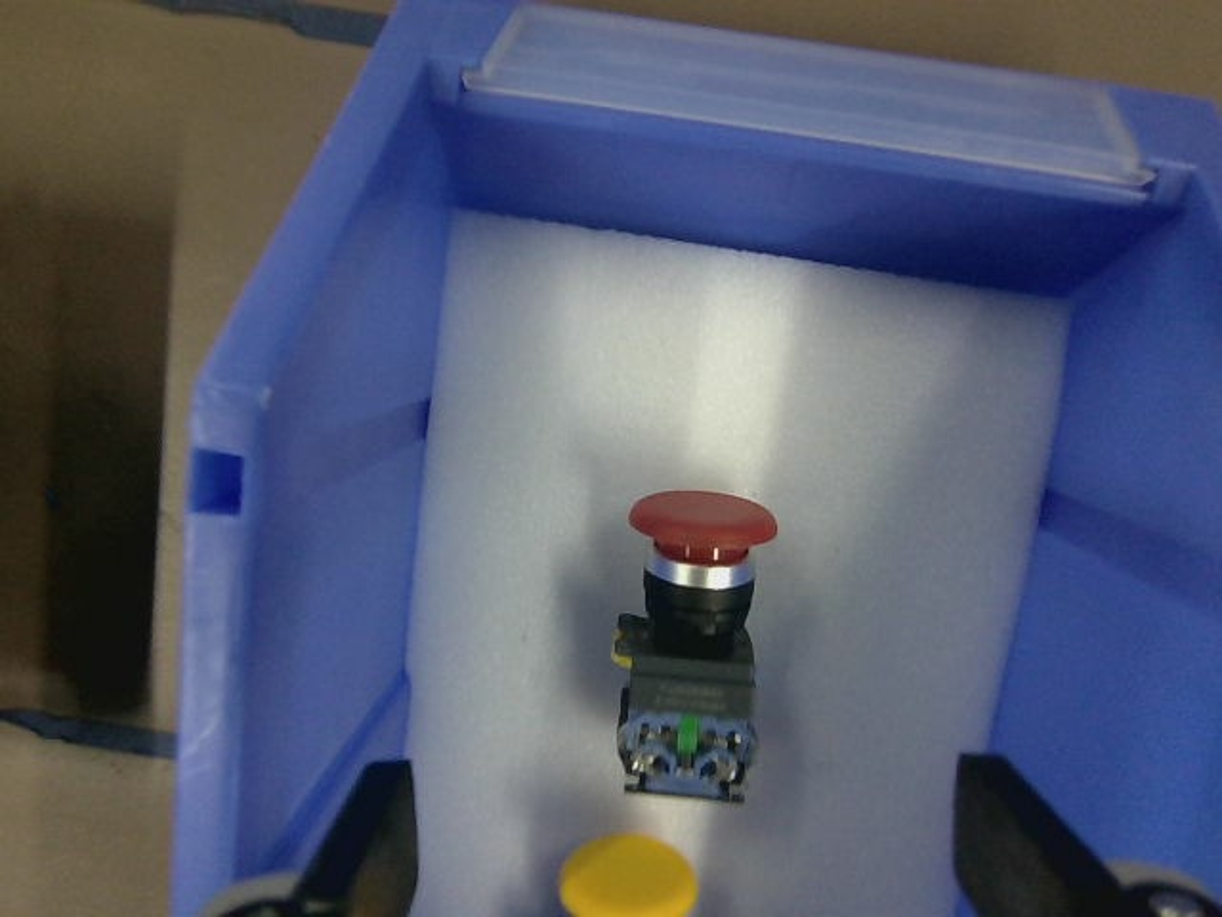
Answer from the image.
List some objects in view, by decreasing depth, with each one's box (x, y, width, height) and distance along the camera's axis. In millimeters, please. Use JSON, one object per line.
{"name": "yellow round button", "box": [559, 835, 140, 82], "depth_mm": 252}
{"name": "white foam sheet", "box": [409, 214, 658, 703], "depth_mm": 249}
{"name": "red emergency stop button", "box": [628, 491, 149, 74], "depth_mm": 220}
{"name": "blue plastic bin", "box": [174, 0, 1048, 917], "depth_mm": 165}

